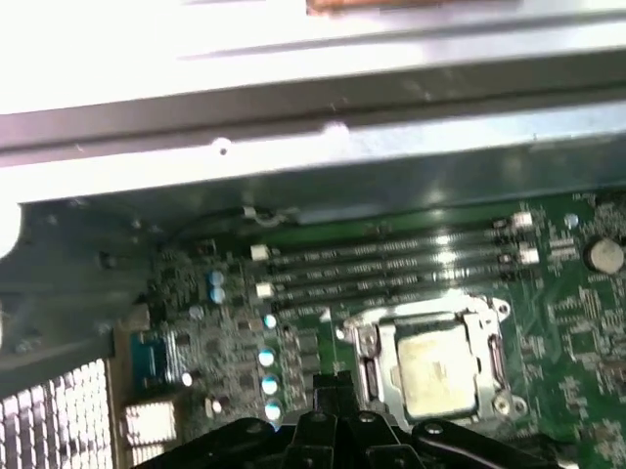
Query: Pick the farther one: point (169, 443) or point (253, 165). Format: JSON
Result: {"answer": "point (169, 443)"}
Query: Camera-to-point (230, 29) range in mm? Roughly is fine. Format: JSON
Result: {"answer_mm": 261}
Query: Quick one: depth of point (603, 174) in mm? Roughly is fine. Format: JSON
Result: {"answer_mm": 189}
